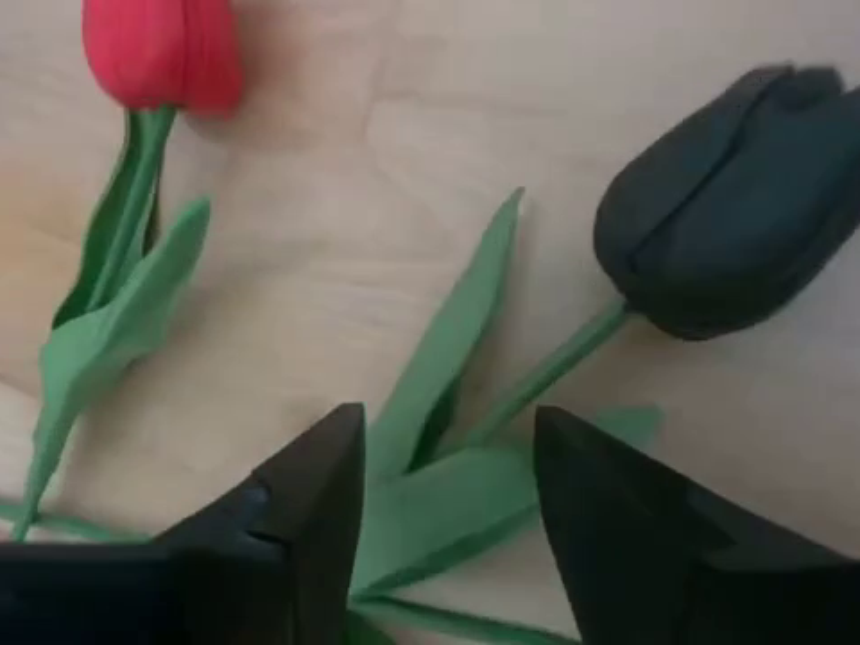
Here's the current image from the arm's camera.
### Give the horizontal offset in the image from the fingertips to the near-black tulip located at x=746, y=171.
For the near-black tulip located at x=746, y=171: 4.2cm right.

